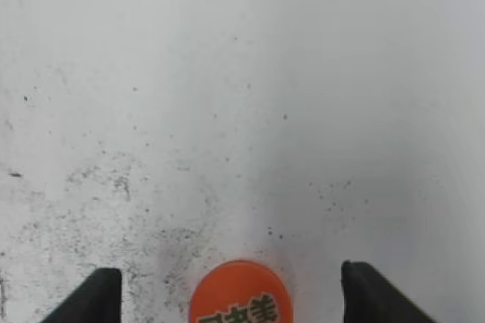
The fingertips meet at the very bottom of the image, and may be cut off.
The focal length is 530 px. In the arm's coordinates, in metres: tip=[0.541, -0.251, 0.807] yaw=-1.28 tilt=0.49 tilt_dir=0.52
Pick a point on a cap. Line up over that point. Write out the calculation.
Cap: at (241, 315)
Where the gripper would land: (240, 295)
Error right in the picture: about 0.000 m
Error up in the picture: about -0.005 m
Picture right, in the arm's axes = (cos(yaw), sin(yaw)) = (cos(-1.28), sin(-1.28)) = (0.287, -0.958)
Picture up, in the arm's axes = (-sin(yaw), cos(yaw)) = (0.958, 0.287)
Move = error right * picture right + error up * picture up = 0.000 * (0.287, -0.958) + (-0.005) * (0.958, 0.287) = (-0.005, -0.001) m
Target = tip + move = (0.541, -0.251) + (-0.005, -0.001) = (0.536, -0.252) m
Length of the move = sqrt((-0.005)^2 + (-0.001)^2) = 0.005 m
Already lined up (within 0.02 m)? 0.005 < 0.02, so yes
